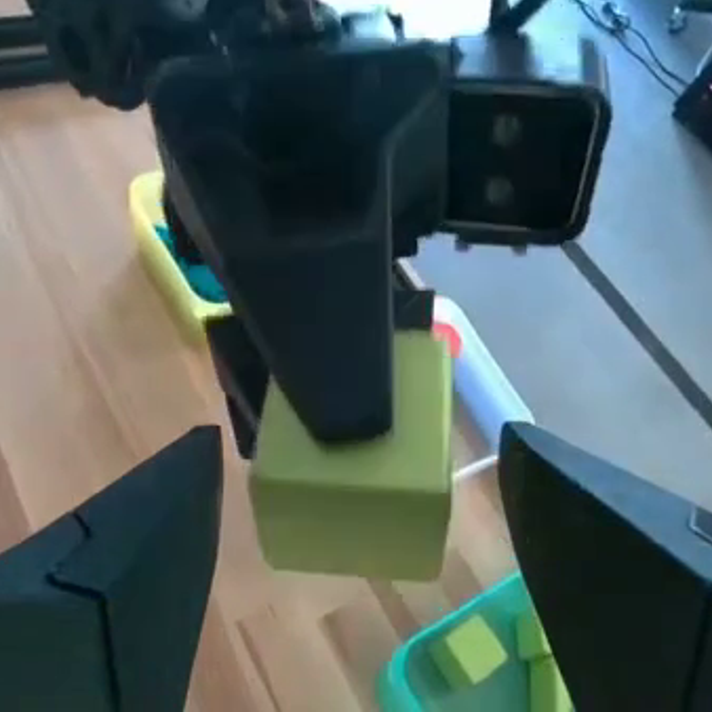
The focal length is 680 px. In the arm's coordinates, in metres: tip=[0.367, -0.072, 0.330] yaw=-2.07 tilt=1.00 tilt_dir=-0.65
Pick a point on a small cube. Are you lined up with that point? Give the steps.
Small cube: pixel (466, 651)
Where the gripper would land, going straight down: (357, 467)
Gap right in the picture ≈ 0.163 m
Gap up in the picture ≈ 0.037 m, after correcting for the viewing angle (in raw pixels, the point is below the landing spot)
Picture right, in the arm's axes = (cos(yaw), sin(yaw)) = (cos(-2.07), sin(-2.07)) = (-0.479, -0.878)
Picture up, in the arm's axes = (-sin(yaw), cos(yaw)) = (0.878, -0.479)
Move = gap right * picture right + gap up * picture up = 0.163 * (-0.479, -0.878) + 0.037 * (0.878, -0.479) = (-0.046, -0.161) m
Goal = tip + move = (0.367, -0.072) + (-0.046, -0.161) = (0.321, -0.233) m
Distance to move = sqrt((-0.046)^2 + (-0.161)^2) = 0.167 m
Lined up (within 0.02 m)? 0.167 >= 0.02, so no
